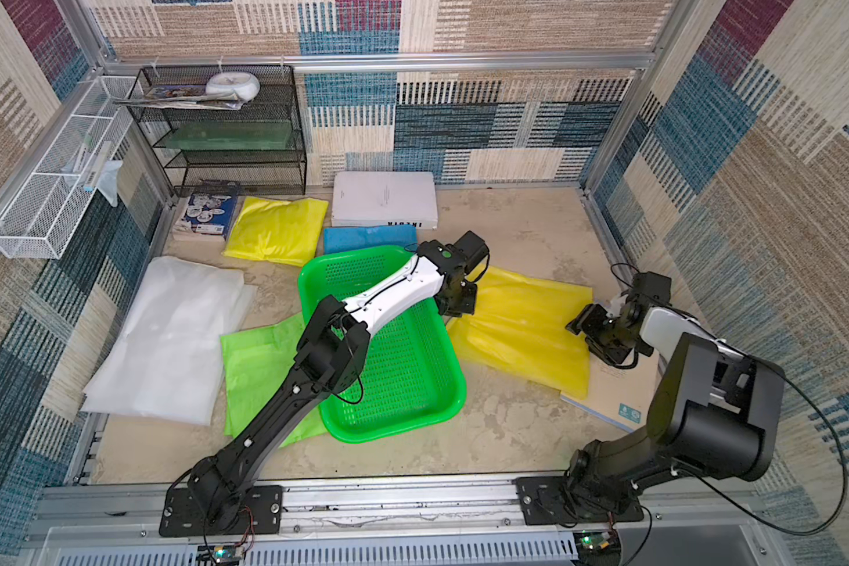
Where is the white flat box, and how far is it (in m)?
(359, 198), 1.161 m
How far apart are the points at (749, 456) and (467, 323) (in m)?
0.540
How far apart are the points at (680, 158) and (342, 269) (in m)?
0.744
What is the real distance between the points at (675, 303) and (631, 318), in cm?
35.3
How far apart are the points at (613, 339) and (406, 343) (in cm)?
38.5
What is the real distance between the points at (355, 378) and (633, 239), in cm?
82.6
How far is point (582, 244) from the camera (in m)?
1.117
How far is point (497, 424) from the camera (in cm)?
84.2
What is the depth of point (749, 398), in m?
0.482
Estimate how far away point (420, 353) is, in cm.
91.8
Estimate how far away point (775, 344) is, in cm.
71.3
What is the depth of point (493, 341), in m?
0.916
